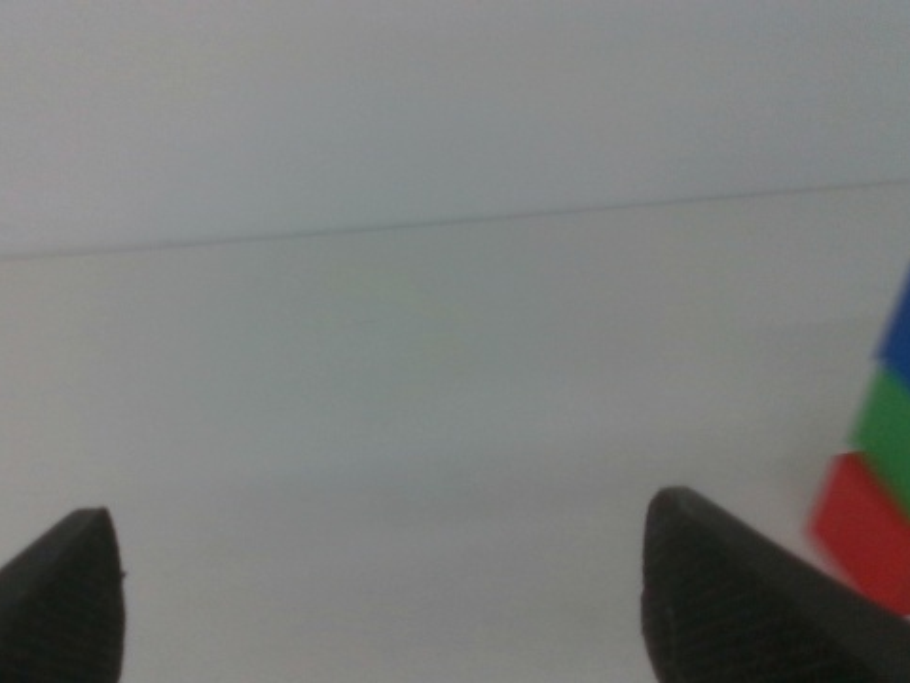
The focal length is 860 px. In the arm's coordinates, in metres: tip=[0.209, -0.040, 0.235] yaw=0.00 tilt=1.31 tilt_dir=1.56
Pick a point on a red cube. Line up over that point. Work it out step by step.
Red cube: pixel (903, 560)
Spot straight below the gripper: below the picture
Gap right in the picture ~ 0.208 m
Gap up in the picture ~ 0.139 m
Picture right, in the arm's axes = (cos(yaw), sin(yaw)) = (cos(0.00), sin(0.00)) = (1.000, 0.000)
Picture up, in the arm's axes = (-sin(yaw), cos(yaw)) = (0.000, 1.000)
Move = gap right * picture right + gap up * picture up = 0.208 * (1.000, 0.000) + 0.139 * (0.000, 1.000) = (0.208, 0.139) m
Goal = tip + move = (0.209, -0.040) + (0.208, 0.139) = (0.417, 0.099) m
Distance to move = sqrt(0.208**2 + 0.139**2) = 0.250 m
Lined up before moving (within 0.02 m)? 0.250 >= 0.02, so no
